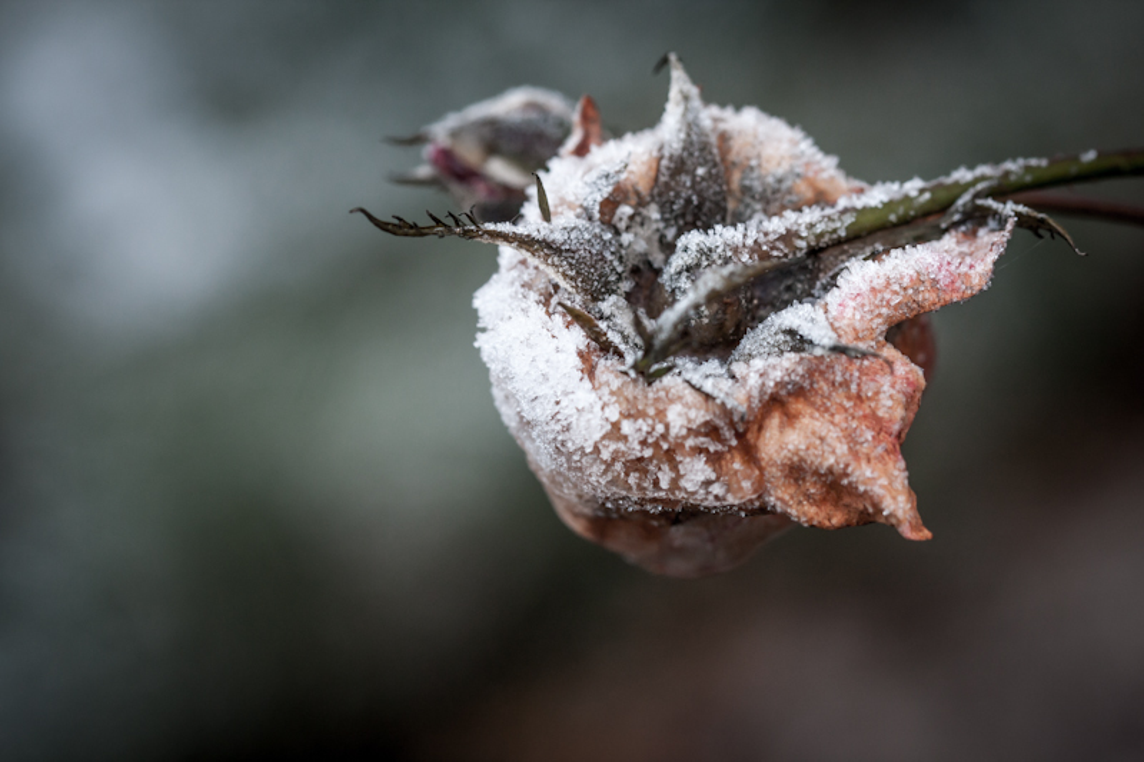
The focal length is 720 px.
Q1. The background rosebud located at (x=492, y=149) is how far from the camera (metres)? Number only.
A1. 0.077

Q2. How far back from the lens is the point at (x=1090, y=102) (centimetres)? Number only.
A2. 10.8

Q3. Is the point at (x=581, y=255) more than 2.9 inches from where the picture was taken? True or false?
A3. False

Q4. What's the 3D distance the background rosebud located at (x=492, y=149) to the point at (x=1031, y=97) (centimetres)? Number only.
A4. 8.6

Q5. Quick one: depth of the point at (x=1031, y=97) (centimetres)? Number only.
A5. 10.9

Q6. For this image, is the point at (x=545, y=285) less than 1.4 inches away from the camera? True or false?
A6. False

